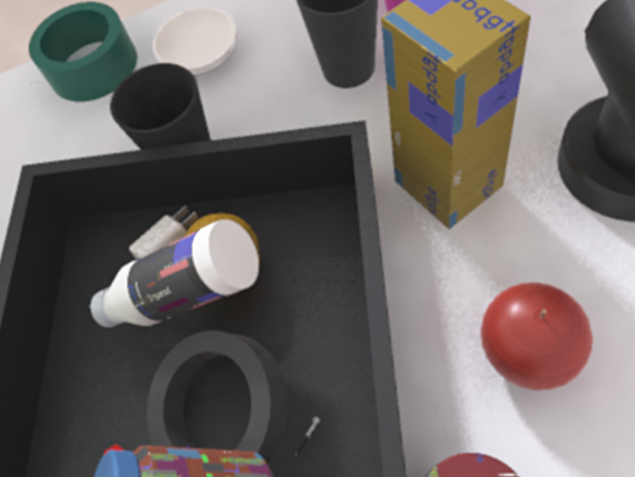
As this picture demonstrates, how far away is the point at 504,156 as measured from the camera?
53.6cm

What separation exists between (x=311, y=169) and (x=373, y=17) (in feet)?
0.49

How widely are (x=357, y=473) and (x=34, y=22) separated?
2.411 feet

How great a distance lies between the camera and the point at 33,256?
1.819 feet

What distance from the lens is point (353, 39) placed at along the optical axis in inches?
23.35

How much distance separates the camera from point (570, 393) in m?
0.49

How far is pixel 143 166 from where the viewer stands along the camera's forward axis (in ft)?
1.84

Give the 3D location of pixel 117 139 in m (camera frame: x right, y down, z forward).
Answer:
(-0.204, -0.101, 0.671)

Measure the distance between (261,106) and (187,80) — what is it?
4.02 inches

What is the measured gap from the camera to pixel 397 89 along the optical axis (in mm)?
476

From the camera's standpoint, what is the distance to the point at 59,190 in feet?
1.93

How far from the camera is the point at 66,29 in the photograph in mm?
718

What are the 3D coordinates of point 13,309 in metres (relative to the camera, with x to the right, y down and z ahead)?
(-0.237, 0.055, 0.518)

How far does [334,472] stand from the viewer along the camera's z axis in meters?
0.48

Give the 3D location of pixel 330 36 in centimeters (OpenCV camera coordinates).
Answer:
(1.2, -18.1, 58.8)
